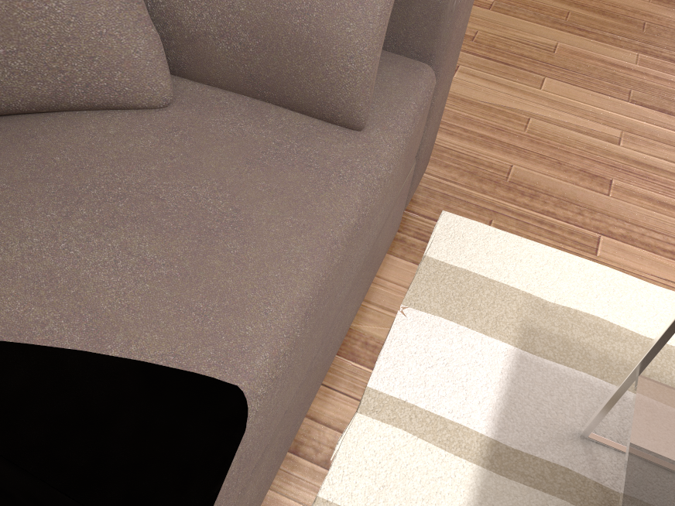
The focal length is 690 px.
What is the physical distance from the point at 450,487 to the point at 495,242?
0.70 m

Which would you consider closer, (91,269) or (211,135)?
(91,269)

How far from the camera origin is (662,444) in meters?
1.19

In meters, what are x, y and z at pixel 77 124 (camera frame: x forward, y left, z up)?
(1.10, 0.42, 0.21)

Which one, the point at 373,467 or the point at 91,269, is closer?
the point at 91,269

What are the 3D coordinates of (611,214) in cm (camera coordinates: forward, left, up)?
(197, -77, 11)

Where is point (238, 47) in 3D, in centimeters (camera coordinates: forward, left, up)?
(114, 17, 35)

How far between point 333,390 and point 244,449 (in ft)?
2.00

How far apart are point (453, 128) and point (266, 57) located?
3.66 ft

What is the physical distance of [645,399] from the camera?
4.10ft

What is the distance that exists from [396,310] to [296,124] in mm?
629

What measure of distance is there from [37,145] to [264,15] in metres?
0.42

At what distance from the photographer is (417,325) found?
64.4 inches

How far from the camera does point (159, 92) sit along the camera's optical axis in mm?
1129

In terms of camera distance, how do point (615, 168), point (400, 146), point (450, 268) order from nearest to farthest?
1. point (400, 146)
2. point (450, 268)
3. point (615, 168)

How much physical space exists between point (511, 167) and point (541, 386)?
0.75 metres

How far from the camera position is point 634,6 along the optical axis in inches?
110

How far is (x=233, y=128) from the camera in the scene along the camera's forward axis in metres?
1.15

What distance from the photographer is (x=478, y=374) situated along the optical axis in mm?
1562

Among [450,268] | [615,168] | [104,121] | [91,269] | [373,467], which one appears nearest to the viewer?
[91,269]

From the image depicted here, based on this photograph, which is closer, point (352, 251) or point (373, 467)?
point (352, 251)

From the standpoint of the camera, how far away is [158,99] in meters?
1.13

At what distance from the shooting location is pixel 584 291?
1.75 m
